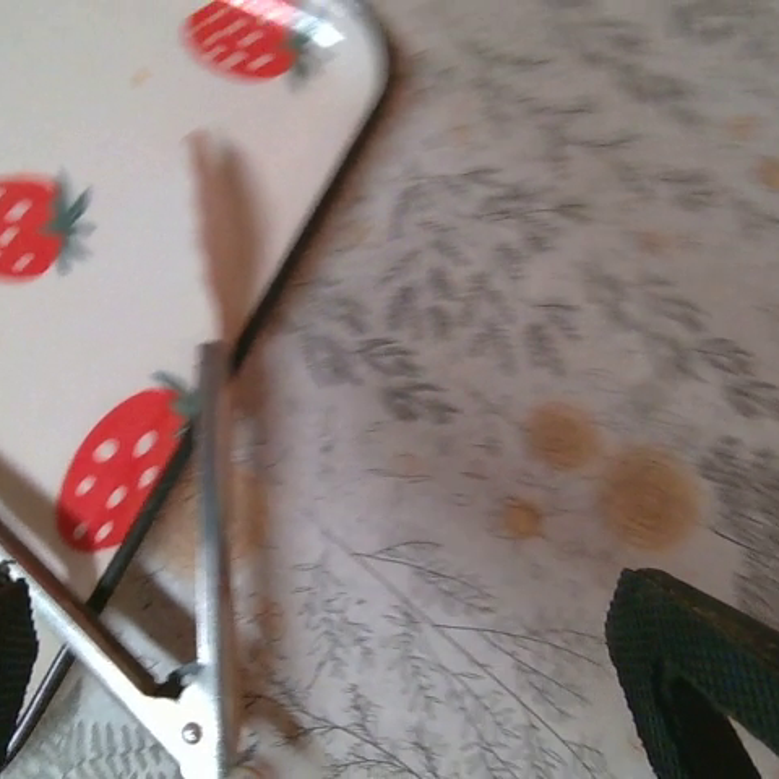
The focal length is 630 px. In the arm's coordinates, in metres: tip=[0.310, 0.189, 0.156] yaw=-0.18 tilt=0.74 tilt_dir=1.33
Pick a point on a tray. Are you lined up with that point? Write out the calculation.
Tray: pixel (33, 112)
Spot straight below the gripper: (300, 584)
Error right in the picture: about -0.113 m
Error up in the picture: about 0.196 m
Picture right, in the arm's axes = (cos(yaw), sin(yaw)) = (cos(-0.18), sin(-0.18)) = (0.984, -0.179)
Picture up, in the arm's axes = (-sin(yaw), cos(yaw)) = (0.179, 0.984)
Move = error right * picture right + error up * picture up = -0.113 * (0.984, -0.179) + 0.196 * (0.179, 0.984) = (-0.076, 0.213) m
Goal = tip + move = (0.310, 0.189) + (-0.076, 0.213) = (0.234, 0.402) m
Distance to move = sqrt((-0.076)^2 + 0.213^2) = 0.226 m
Lined up (within 0.02 m)? 0.226 >= 0.02, so no
